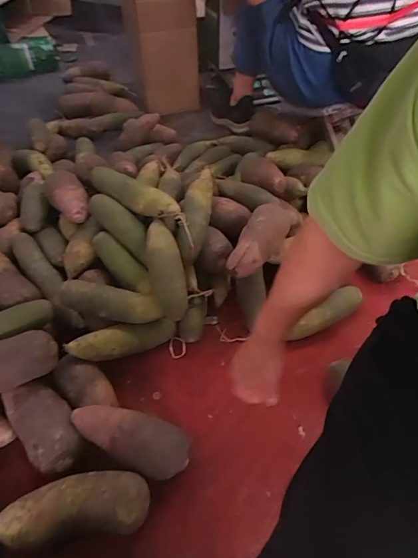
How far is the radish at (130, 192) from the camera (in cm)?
75.0
